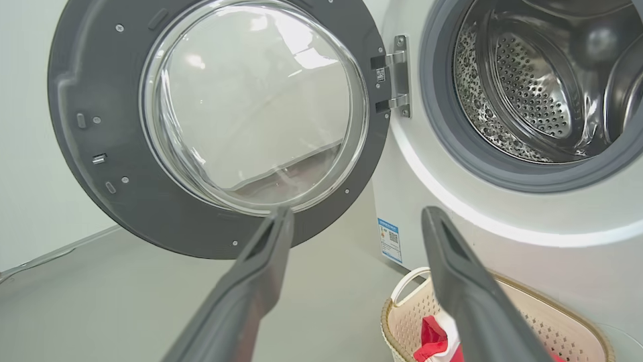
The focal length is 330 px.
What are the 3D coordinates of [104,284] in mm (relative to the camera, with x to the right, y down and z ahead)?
(-626, 300, 950)

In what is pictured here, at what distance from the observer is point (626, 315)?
15.55 inches

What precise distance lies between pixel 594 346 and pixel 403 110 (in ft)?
1.564

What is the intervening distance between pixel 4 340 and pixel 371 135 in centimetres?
103.0

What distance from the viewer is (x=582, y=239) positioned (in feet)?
1.377

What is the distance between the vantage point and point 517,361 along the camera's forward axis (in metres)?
0.058

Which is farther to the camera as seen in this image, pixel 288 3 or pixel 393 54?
pixel 393 54

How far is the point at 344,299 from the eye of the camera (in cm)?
76.5

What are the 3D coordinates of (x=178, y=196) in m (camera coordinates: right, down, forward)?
(-0.188, 0.021, 0.442)

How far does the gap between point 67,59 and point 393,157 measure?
50.6 centimetres

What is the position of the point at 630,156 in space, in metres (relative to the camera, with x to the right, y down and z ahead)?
(0.364, -0.031, 0.355)

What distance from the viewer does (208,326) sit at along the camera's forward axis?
6.9cm

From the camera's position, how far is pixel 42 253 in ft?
3.399

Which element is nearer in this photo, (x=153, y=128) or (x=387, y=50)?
(x=153, y=128)

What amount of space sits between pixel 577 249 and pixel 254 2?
1.747 feet

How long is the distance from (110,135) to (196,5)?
17.8 cm

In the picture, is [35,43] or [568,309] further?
[35,43]

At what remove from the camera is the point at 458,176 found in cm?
55.8

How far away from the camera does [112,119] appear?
391 mm

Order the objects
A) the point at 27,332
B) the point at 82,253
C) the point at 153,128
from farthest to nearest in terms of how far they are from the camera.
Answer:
the point at 82,253 → the point at 27,332 → the point at 153,128

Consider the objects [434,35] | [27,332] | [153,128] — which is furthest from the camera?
[27,332]

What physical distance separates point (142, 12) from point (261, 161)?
20.4 cm

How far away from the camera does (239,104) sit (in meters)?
0.411
